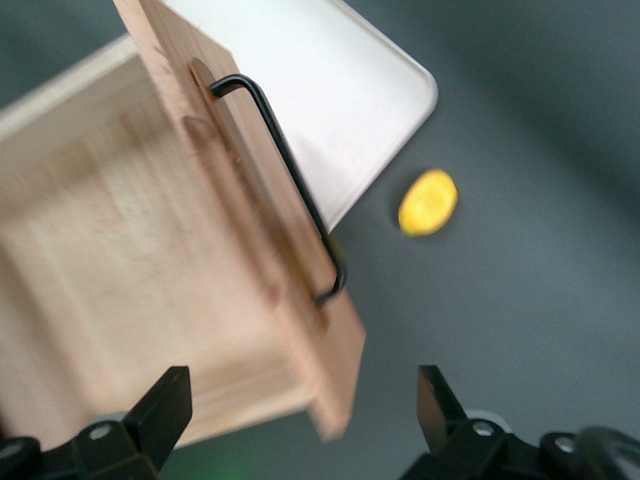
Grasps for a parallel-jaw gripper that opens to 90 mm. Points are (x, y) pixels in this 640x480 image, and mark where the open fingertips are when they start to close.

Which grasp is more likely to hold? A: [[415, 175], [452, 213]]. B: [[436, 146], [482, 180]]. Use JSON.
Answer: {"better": "A", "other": "misses"}

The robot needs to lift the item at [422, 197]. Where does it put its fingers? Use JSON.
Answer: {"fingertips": [[401, 186], [450, 219]]}

